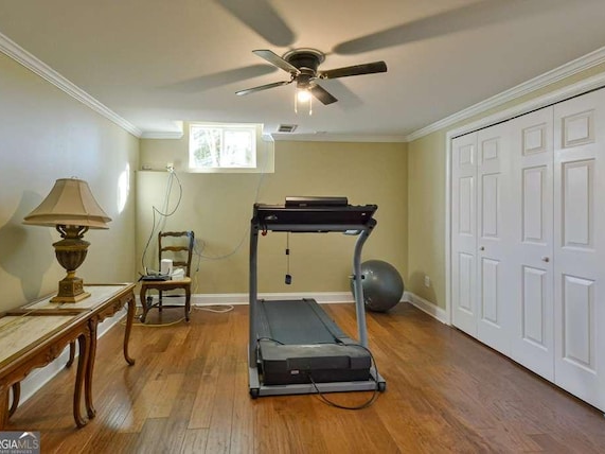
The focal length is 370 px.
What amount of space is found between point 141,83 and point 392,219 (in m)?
3.49

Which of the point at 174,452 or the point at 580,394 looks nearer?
the point at 174,452

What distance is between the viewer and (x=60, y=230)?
239 centimetres

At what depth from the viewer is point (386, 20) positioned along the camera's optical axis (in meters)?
1.95

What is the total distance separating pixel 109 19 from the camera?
1.97 metres

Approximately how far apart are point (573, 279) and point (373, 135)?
3.07 meters

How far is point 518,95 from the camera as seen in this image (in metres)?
2.98

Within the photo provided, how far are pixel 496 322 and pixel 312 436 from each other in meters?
2.11

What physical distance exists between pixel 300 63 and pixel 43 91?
6.07ft

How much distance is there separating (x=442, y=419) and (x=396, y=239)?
3140mm

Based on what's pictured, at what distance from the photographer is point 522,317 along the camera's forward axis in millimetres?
2927

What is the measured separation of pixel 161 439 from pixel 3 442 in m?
0.69

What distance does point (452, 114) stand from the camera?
3788 millimetres

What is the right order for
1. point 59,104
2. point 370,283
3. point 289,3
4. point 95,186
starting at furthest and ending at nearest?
point 370,283 → point 95,186 → point 59,104 → point 289,3

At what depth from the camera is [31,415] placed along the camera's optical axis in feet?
7.35

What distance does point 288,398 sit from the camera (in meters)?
2.46

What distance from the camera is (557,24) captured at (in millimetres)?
1970

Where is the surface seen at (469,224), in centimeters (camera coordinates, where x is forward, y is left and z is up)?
(366, -169, 3)

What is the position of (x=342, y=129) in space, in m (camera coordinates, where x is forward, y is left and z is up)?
(4.57, -0.50, 1.21)

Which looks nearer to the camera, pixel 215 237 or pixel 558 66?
pixel 558 66

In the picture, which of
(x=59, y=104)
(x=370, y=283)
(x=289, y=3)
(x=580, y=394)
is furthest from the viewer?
(x=370, y=283)

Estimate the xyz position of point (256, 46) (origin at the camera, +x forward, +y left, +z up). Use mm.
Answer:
(2258, 277, 1103)

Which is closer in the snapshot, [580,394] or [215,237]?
[580,394]
